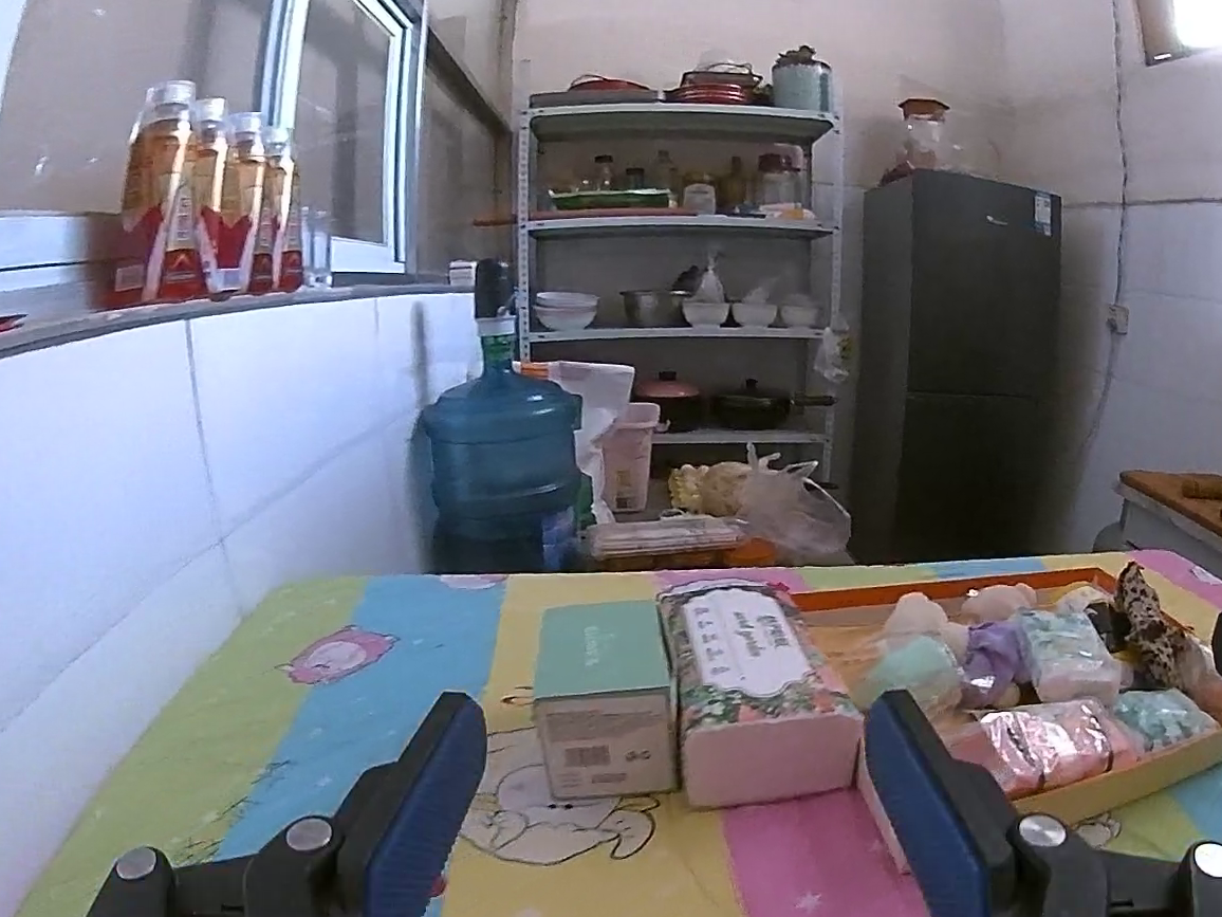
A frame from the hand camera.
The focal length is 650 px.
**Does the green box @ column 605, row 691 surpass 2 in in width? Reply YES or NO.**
YES

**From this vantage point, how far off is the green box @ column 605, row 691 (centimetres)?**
28.5

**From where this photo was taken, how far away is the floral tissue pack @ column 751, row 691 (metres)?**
0.297

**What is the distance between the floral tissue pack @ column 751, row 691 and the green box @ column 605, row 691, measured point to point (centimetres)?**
6.8

